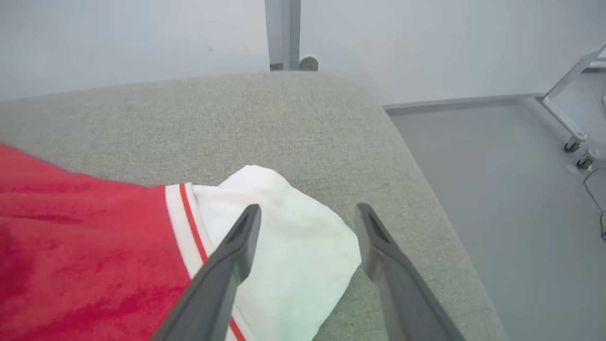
1. Less than 0.09 metres between the lens and the garment seen at column 293, row 246?
No
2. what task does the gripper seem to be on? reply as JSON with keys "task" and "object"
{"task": "handling or folding fabric", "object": "red and white fabric item"}
3. Quick one: depth of the spot at pixel column 155, row 242? Give it in meters. Leave out the unit.
0.147
4. Next, the distance between the spot at pixel column 47, row 321 and the spot at pixel column 53, row 206. Give it in meters. Leave out the unit.
0.076
5. From where this photo was taken, how far away is the spot at pixel column 311, row 110? Give it in meters. Leave out the unit.
0.266
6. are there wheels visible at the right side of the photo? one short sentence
Yes, there are caster wheels on the metal frame at the right.
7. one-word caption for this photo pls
Cloth
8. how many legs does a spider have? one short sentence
A spider has eight legs.
